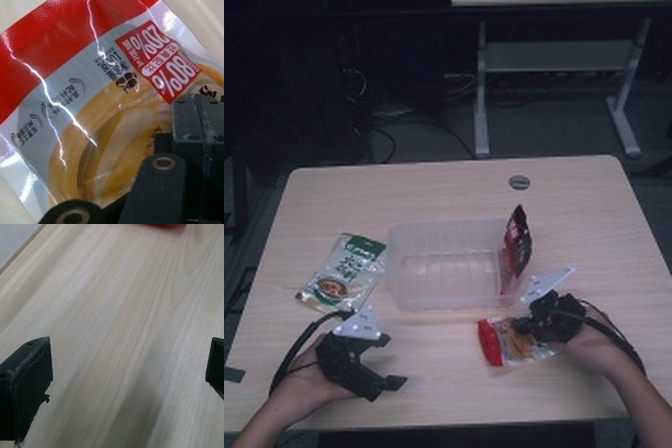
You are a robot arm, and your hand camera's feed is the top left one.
real distance the surface at 210,104 to the surface at 24,3: 10.9 centimeters
the surface at 48,113 distance from lens: 11.7 centimeters
nearer to lens (the surface at 104,175 / the surface at 13,159): the surface at 104,175
farther from viewpoint the surface at 210,104 vs the surface at 24,3: the surface at 24,3
